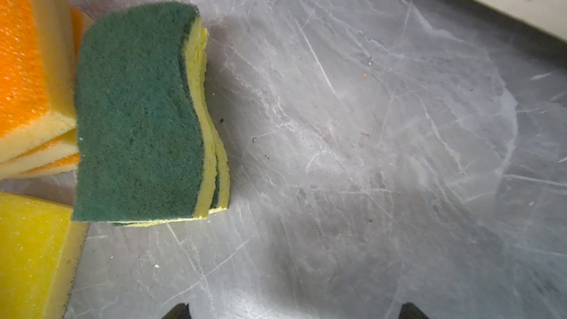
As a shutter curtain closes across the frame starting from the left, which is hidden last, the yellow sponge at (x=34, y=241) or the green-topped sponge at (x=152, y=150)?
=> The green-topped sponge
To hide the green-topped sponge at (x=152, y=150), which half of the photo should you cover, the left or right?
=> Left
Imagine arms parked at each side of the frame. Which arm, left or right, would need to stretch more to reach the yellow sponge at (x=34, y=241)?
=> Right
